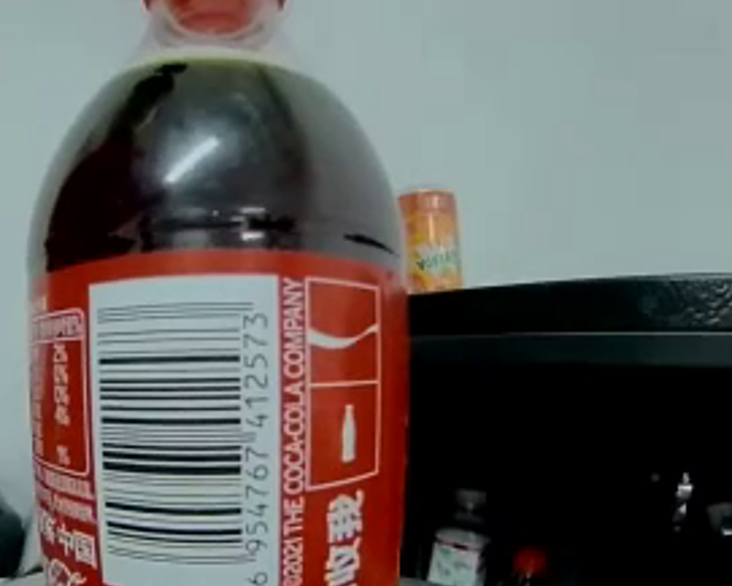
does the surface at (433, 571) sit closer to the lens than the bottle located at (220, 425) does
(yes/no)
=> no
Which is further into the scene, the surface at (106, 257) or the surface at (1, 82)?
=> I think the surface at (1, 82).
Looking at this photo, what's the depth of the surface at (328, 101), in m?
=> Roughly 0.072 m from the viewpoint.
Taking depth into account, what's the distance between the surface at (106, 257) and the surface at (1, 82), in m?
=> About 0.979 m apart.
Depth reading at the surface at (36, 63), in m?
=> About 0.663 m.
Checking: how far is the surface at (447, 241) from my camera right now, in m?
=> That's 0.385 m.
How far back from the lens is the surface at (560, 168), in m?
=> About 0.544 m from the camera.
